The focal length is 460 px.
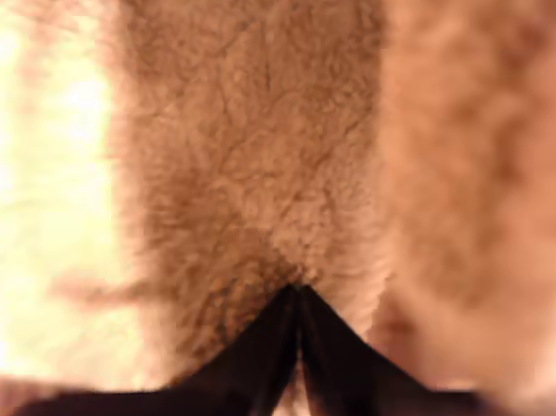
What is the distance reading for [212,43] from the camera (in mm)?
133

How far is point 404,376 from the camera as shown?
0.274 feet

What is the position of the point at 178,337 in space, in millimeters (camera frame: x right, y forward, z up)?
(-28, 131, -37)

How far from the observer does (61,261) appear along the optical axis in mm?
121

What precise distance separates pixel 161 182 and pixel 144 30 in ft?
0.14

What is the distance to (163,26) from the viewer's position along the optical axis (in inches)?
5.01

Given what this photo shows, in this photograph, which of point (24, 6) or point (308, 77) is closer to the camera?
point (24, 6)

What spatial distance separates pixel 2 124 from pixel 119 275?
1.87 inches

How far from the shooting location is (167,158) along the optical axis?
0.427 feet

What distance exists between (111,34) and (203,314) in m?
0.08

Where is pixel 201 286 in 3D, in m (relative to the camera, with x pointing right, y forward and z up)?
(-0.022, 0.135, -0.023)

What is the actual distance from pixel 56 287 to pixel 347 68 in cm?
10.7

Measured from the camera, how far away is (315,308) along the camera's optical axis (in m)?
0.11

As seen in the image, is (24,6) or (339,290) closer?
(24,6)

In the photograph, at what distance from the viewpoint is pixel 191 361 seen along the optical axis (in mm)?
131

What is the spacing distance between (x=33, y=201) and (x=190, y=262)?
44 mm

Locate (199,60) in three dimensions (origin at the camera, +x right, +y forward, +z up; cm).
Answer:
(-2.3, 13.2, 4.2)

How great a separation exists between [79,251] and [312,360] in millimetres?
67

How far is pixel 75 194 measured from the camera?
0.12 m

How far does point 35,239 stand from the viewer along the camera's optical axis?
0.12 m
